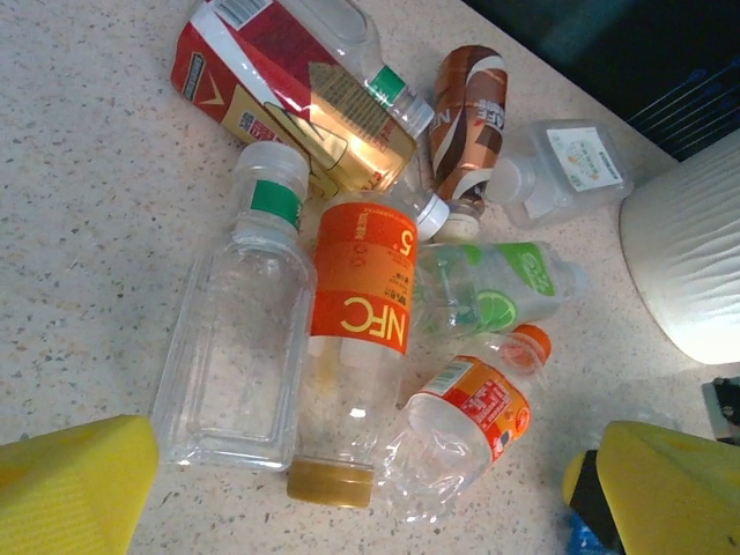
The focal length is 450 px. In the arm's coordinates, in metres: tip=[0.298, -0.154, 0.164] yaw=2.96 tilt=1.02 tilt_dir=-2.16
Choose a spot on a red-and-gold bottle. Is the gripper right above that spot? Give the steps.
Red-and-gold bottle: pixel (290, 81)
Spot straight below the gripper: (237, 458)
Gap right in the picture ≈ 0.001 m
Gap up in the picture ≈ 0.185 m
Picture right, in the arm's axes = (cos(yaw), sin(yaw)) = (cos(2.96), sin(2.96)) = (-0.984, 0.181)
Picture up, in the arm's axes = (-sin(yaw), cos(yaw)) = (-0.181, -0.984)
Move = gap right × picture right + gap up × picture up = 0.001 × (-0.984, 0.181) + 0.185 × (-0.181, -0.984) = (-0.034, -0.182) m
Goal = tip + move = (0.298, -0.154) + (-0.034, -0.182) = (0.264, -0.336) m
Length of the move = √((-0.034)² + (-0.182)²) = 0.185 m
Lined up (within 0.02 m)? 0.185 ≥ 0.02, so no
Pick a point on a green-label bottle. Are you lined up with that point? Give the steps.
Green-label bottle: pixel (497, 290)
Spot straight below the gripper: (237, 458)
Gap right in the picture ≈ 0.142 m
Gap up in the picture ≈ 0.099 m
Picture right, in the arm's axes = (cos(yaw), sin(yaw)) = (cos(2.96), sin(2.96)) = (-0.984, 0.181)
Picture up, in the arm's axes = (-sin(yaw), cos(yaw)) = (-0.181, -0.984)
Move = gap right × picture right + gap up × picture up = 0.142 × (-0.984, 0.181) + 0.099 × (-0.181, -0.984) = (-0.158, -0.072) m
Goal = tip + move = (0.298, -0.154) + (-0.158, -0.072) = (0.140, -0.226) m
Length of the move = √((-0.158)² + (-0.072)²) = 0.174 m
Lined up (within 0.02 m)? 0.174 ≥ 0.02, so no
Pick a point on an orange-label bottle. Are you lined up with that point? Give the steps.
Orange-label bottle: pixel (361, 313)
Spot straight below the gripper: (237, 458)
Gap right in the picture ≈ 0.051 m
Gap up in the picture ≈ 0.067 m
Picture right, in the arm's axes = (cos(yaw), sin(yaw)) = (cos(2.96), sin(2.96)) = (-0.984, 0.181)
Picture up, in the arm's axes = (-sin(yaw), cos(yaw)) = (-0.181, -0.984)
Move = gap right × picture right + gap up × picture up = 0.051 × (-0.984, 0.181) + 0.067 × (-0.181, -0.984) = (-0.062, -0.057) m
Goal = tip + move = (0.298, -0.154) + (-0.062, -0.057) = (0.236, -0.211) m
Length of the move = √((-0.062)² + (-0.057)²) = 0.084 m
Lined up (within 0.02 m)? 0.084 ≥ 0.02, so no
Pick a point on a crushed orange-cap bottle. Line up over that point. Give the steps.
Crushed orange-cap bottle: pixel (463, 429)
Spot straight below the gripper: (237, 458)
Gap right in the picture ≈ 0.111 m
Gap up in the picture ≈ 0.017 m
Picture right, in the arm's axes = (cos(yaw), sin(yaw)) = (cos(2.96), sin(2.96)) = (-0.984, 0.181)
Picture up, in the arm's axes = (-sin(yaw), cos(yaw)) = (-0.181, -0.984)
Move = gap right × picture right + gap up × picture up = 0.111 × (-0.984, 0.181) + 0.017 × (-0.181, -0.984) = (-0.112, 0.003) m
Goal = tip + move = (0.298, -0.154) + (-0.112, 0.003) = (0.186, -0.151) m
Length of the move = √((-0.112)² + 0.003²) = 0.112 m
Lined up to begin with (within 0.02 m)? 0.112 ≥ 0.02, so no
